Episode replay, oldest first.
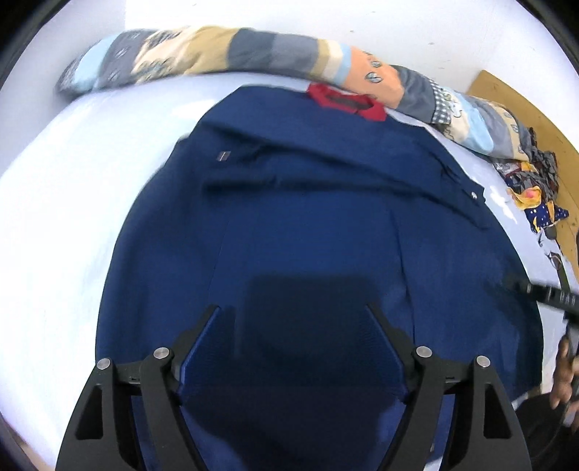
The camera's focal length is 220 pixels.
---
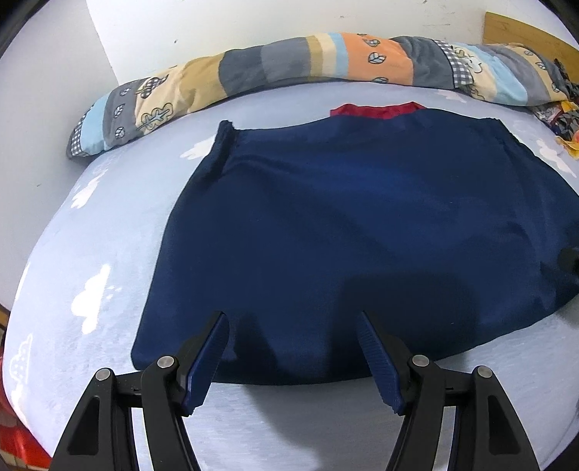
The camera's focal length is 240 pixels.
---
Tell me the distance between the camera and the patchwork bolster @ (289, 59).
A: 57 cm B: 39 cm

B

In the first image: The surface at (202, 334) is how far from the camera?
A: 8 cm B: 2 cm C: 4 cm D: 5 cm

A

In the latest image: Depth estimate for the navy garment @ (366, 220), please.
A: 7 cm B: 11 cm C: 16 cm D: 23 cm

C

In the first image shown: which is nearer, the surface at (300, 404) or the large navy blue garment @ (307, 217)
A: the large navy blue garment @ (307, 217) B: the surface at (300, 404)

B

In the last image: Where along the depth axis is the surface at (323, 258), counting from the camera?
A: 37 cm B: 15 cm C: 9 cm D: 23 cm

B

